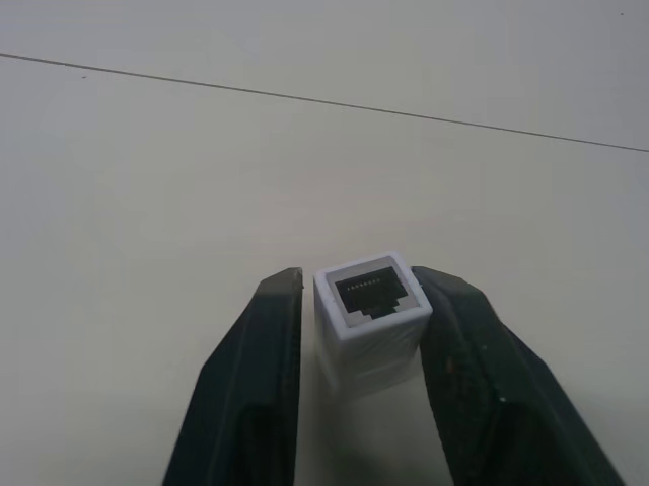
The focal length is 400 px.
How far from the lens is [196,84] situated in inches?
7.51

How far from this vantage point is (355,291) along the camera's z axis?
8.7 centimetres

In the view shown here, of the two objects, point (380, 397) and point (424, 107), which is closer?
point (380, 397)

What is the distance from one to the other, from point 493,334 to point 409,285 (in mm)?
22

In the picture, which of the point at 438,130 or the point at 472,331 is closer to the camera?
the point at 472,331

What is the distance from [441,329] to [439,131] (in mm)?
118

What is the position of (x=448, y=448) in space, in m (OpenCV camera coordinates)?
(0.025, 0.040, 0.078)

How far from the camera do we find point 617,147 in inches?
6.58

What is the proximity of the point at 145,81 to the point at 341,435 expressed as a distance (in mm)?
184

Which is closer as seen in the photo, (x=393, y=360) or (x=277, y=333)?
(x=277, y=333)

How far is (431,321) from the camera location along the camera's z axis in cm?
8.3

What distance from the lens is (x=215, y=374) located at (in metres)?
0.066

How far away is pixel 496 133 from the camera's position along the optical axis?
0.171m

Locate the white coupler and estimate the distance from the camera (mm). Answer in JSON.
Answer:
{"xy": [369, 324], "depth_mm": 81}

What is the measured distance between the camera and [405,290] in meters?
0.085

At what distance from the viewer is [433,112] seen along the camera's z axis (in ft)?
0.591

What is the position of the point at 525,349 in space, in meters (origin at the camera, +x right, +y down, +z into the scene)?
(0.034, 0.018, 0.066)
